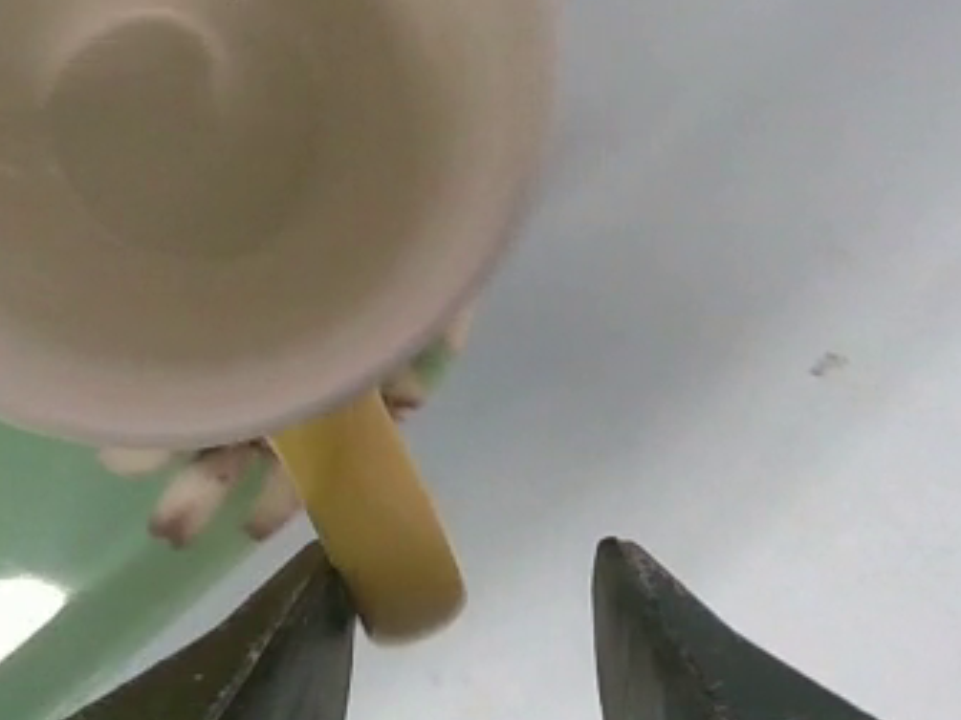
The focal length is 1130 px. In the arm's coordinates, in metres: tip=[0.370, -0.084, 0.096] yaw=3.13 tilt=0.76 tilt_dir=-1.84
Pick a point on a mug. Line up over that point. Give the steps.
Mug: pixel (127, 58)
Going straight down, the gripper lands at: (383, 459)
Error right in the image ≈ -0.045 m
Error up in the image ≈ 0.074 m
Image right, in the arm's axes = (cos(yaw), sin(yaw)) = (cos(3.13), sin(3.13)) = (-1.000, 0.012)
Image up, in the arm's axes = (-sin(yaw), cos(yaw)) = (-0.012, -1.000)
Move = error right × image right + error up × image up = -0.045 × (-1.000, 0.012) + 0.074 × (-0.012, -1.000) = (0.044, -0.075) m
New position = tip + move = (0.370, -0.084) + (0.044, -0.075) = (0.414, -0.159) m
Length of the move = √(0.044² + (-0.075)²) = 0.087 m
Lined up before moving (within 0.02 m)? 0.087 ≥ 0.02, so no
